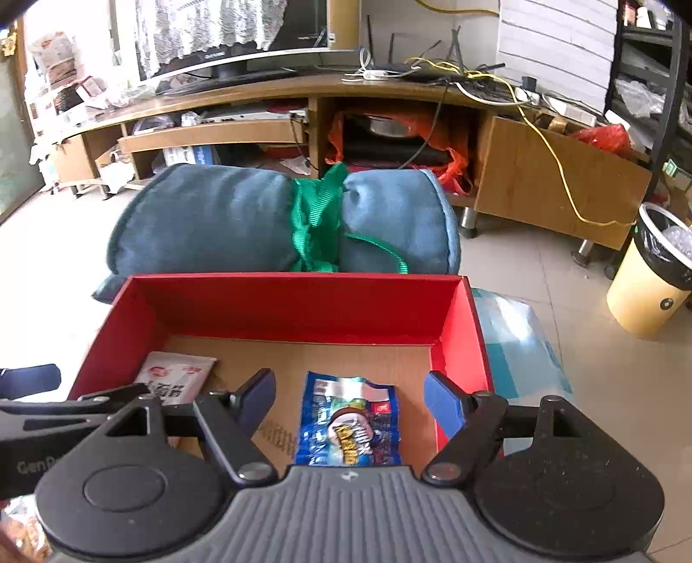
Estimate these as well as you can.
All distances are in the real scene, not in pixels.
dist the spot at pixel (547, 157) to the spot at pixel (135, 208)? Round it. Tell me briefly.

Straight line: 73 cm.

From this vantage point, how far off is the spot at pixel (379, 444)? Round it. Tell me briefly.

20 cm from the camera.

Check whether the spot at pixel (547, 157) lies at a greater depth than the spot at pixel (349, 134). Write 1 for yes and 0 for no.

0

What's the straight distance from the spot at pixel (349, 134) over to the spot at pixel (135, 66)? Round it. Answer in a sentence.

The distance is about 91 cm.

